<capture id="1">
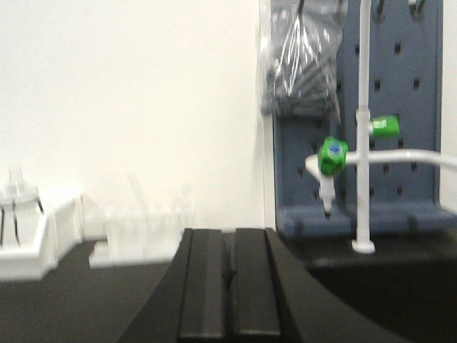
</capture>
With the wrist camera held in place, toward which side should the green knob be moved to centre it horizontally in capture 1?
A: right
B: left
B: left
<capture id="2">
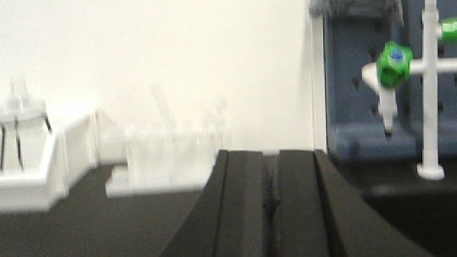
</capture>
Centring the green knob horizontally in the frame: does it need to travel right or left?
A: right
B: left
B: left
